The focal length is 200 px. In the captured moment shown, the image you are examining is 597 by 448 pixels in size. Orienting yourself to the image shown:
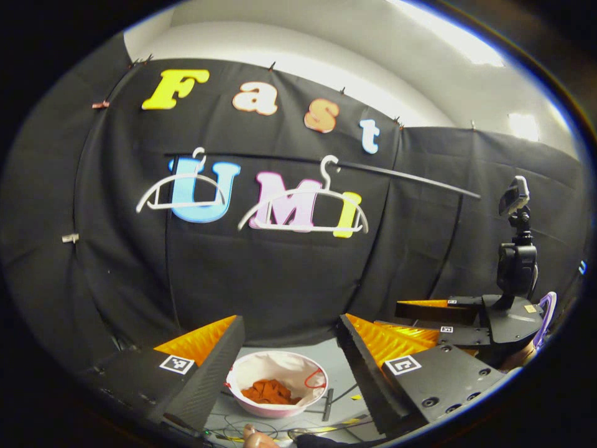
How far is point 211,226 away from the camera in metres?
0.837

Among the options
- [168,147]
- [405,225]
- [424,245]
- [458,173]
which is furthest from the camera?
[405,225]

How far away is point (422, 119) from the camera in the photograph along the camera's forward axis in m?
1.477

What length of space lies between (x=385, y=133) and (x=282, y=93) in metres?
0.732

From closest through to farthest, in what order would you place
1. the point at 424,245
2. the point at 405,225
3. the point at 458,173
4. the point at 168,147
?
the point at 168,147 → the point at 458,173 → the point at 424,245 → the point at 405,225

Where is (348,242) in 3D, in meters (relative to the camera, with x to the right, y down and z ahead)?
(0.300, 0.124, 1.158)

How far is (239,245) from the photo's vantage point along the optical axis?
90.4 centimetres

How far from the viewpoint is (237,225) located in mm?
887

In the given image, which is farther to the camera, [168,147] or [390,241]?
[390,241]

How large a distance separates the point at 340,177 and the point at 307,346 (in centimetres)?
124.2

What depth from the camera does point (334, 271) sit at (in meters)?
1.153

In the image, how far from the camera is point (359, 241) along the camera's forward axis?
3.907 ft

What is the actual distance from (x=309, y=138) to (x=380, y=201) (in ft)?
2.089

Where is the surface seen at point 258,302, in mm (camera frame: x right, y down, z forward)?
(-216, 481, 989)

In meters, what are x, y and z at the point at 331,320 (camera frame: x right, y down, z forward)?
(0.236, 0.755, 1.220)

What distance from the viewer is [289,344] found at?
1.085 metres

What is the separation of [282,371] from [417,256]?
39.55 inches

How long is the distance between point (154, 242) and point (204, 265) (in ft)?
0.901

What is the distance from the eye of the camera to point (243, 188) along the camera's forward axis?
0.866 metres

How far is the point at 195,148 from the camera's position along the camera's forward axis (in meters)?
0.737

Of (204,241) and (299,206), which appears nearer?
(204,241)

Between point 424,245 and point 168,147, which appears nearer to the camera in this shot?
point 168,147

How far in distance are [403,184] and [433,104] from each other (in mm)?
1800
